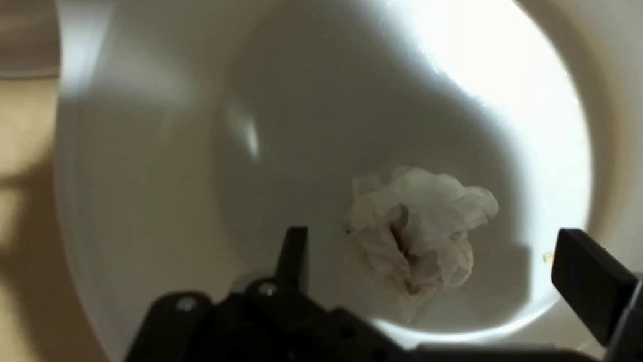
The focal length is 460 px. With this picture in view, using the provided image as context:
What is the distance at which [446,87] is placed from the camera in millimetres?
195

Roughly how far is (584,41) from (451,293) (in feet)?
0.406

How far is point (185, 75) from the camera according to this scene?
0.556 feet

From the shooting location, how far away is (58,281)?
0.215 meters

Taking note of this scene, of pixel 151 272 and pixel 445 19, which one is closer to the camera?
pixel 151 272

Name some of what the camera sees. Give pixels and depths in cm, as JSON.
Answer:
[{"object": "paper", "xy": [419, 223], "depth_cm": 16.4}, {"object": "round white bowl", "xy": [137, 155], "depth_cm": 14.6}]

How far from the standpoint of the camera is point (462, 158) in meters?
0.200

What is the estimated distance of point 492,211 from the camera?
17.0 cm

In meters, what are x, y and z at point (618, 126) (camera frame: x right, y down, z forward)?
(0.130, -0.024, 0.193)

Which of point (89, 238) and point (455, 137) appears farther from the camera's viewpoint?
point (455, 137)

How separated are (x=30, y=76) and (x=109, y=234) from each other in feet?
0.359

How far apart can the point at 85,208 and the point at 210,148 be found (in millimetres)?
80

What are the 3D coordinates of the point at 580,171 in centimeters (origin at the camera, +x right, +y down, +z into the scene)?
(11.6, -0.4, 19.8)

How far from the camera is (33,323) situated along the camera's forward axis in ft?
0.717

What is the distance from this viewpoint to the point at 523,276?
0.206m

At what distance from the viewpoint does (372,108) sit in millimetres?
197

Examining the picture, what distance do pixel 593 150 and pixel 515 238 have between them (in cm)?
5.2

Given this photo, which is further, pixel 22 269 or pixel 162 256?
pixel 22 269
